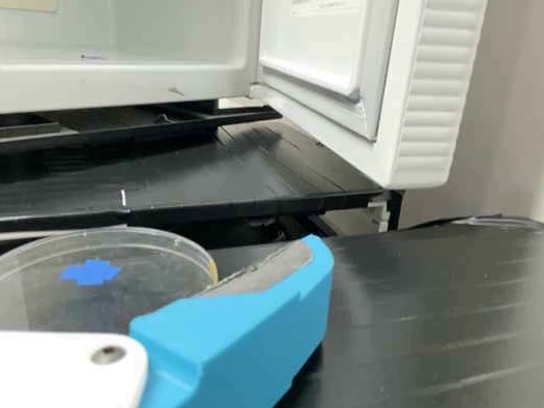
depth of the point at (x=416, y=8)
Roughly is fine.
Roughly 21 cm from the viewpoint.
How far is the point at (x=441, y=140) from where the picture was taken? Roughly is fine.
About 23 cm from the camera.
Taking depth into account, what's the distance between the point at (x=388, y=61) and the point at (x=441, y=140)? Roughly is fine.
Around 5 cm.
